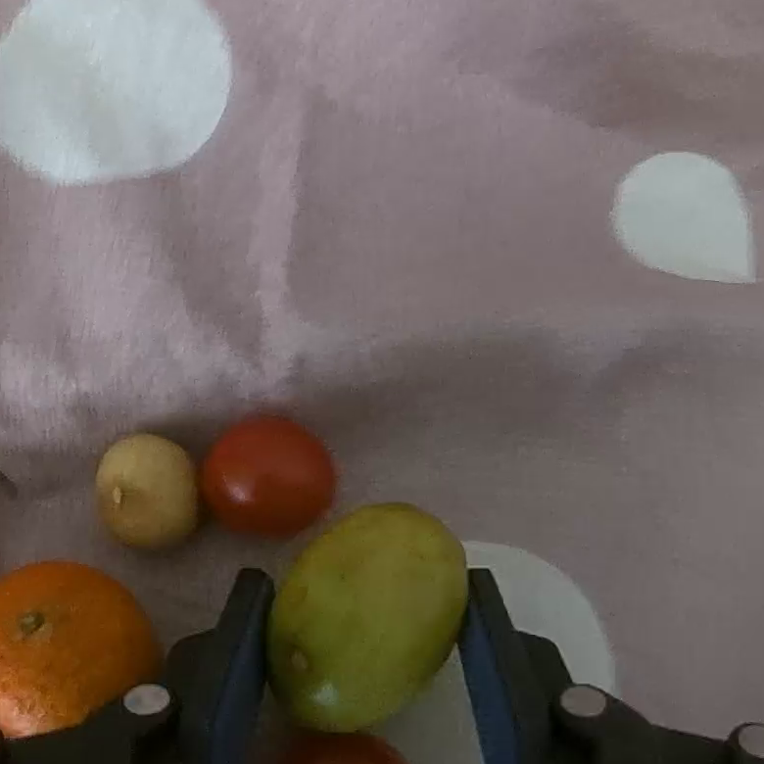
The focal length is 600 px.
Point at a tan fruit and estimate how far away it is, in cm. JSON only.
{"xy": [144, 483], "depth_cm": 11.9}
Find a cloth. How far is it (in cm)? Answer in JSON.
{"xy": [666, 182], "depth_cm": 17.9}
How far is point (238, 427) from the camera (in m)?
0.125
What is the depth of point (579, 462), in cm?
14.6
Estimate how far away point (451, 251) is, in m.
0.147
